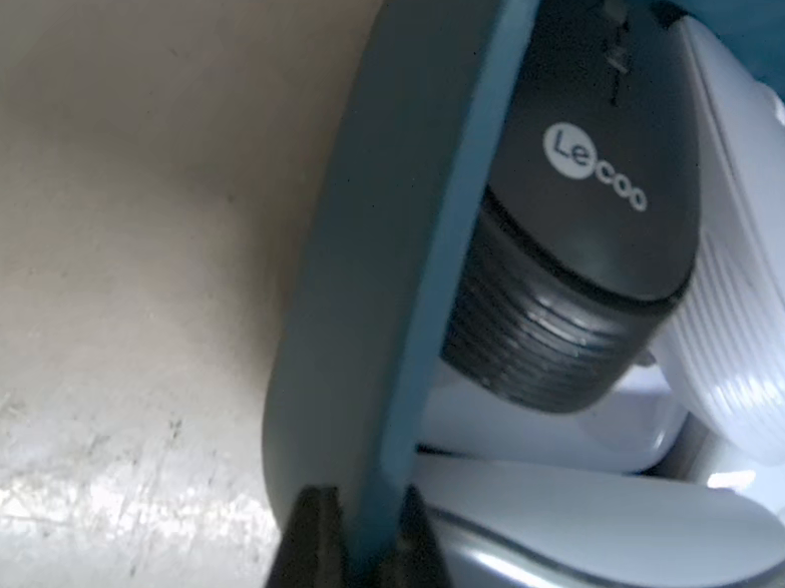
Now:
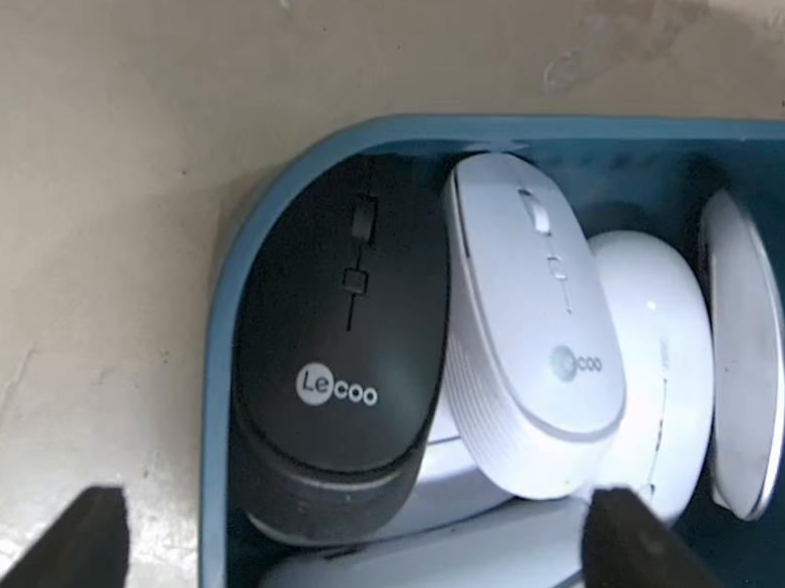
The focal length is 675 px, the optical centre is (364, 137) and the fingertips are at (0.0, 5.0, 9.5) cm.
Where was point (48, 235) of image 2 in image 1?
[47, 259]
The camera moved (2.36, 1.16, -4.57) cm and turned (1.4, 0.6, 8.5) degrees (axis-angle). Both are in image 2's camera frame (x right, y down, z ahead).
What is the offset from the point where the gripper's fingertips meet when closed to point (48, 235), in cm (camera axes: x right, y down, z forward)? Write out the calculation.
Same point in image 1: (47, 259)
Lens distortion: small
Without the rotation = (47, 259) rotated by (-1.4, -0.6, -8.5) degrees = (60, 323)
Parallax in y = 323 − 235 = 88 px
Pixels from centre = 323 − 137 = 186 px
Depth = (focal length × move down − pixels from centre × move ahead) ÷ parallax = (675 × 1.16 − 186 × (-4.57)) ÷ 88 = (783 − (-850.02)) ÷ 88 = 1633.02 ÷ 88 = 18.6 cm
Right of the camera ≈ -8.6 cm
Down from the camera ≈ 2.5 cm
From the fingertips = (right, down, depth) − fingertips = (-8.6, 2.5, 18.6) − (0.0, 5.0, 9.5) = (-8.6, -2.5, 9.1) cm
Would the fingertips close on that exact spot? no
